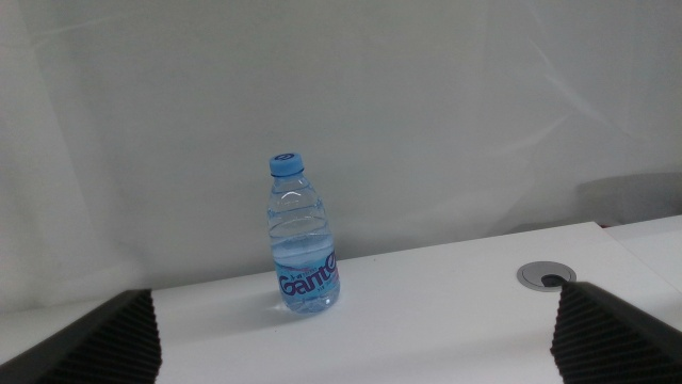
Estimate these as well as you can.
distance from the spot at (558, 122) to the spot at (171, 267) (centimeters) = 52.7
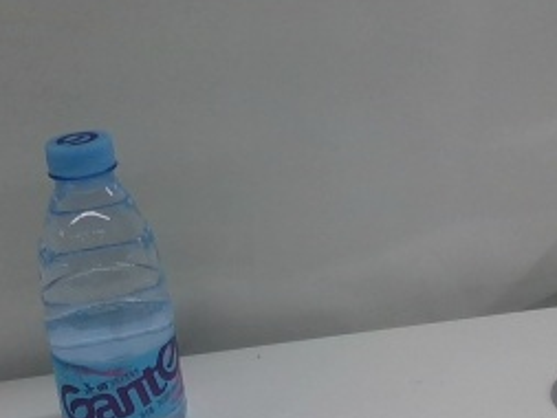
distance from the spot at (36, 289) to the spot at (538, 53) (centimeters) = 33.4
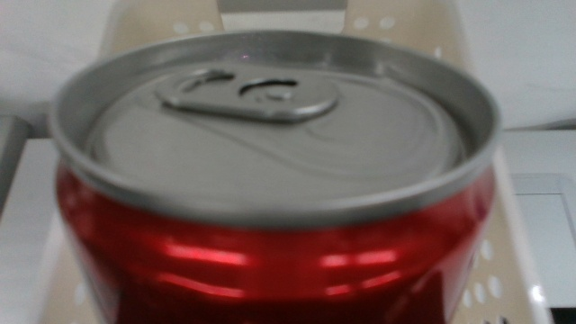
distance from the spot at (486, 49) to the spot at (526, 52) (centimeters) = 2.7
